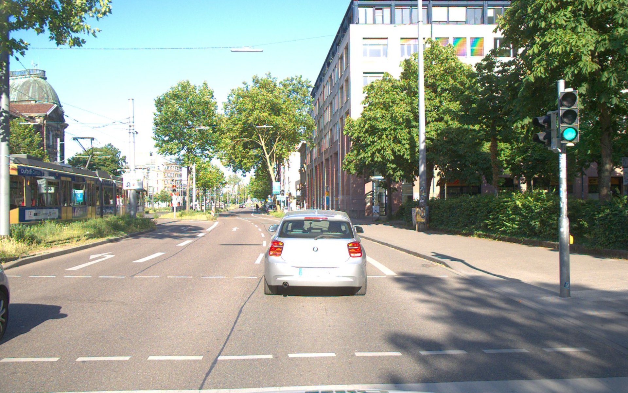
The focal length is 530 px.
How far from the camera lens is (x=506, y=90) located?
18.4 metres

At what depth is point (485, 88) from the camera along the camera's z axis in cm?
2447

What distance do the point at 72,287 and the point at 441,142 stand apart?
76.3ft

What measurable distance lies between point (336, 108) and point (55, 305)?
55512 millimetres

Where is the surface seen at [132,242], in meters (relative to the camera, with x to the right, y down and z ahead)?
(-8.04, 2.01, 22.74)

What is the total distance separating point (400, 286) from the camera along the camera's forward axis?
1033 centimetres

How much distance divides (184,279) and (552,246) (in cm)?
1142

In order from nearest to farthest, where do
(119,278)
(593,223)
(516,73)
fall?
1. (119,278)
2. (593,223)
3. (516,73)

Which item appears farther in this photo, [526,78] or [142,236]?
[142,236]

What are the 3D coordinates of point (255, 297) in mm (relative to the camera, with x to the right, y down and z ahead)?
(-1106, 1722, 9144)

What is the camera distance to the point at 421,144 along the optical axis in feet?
91.0

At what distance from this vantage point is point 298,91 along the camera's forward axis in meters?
75.4

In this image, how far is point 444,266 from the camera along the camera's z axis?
13.8 m

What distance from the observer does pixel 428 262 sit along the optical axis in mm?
14818

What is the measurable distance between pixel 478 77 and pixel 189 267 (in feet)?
50.8

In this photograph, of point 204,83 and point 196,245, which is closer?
point 196,245

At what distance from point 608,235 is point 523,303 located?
697cm

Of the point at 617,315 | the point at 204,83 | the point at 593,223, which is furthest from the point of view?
the point at 204,83

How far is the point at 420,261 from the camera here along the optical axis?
15.0m

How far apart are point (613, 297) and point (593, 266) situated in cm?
385

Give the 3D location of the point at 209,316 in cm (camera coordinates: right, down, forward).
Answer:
(-159, 170, 765)

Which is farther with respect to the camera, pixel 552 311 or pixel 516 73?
pixel 516 73

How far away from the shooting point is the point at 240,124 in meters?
72.3
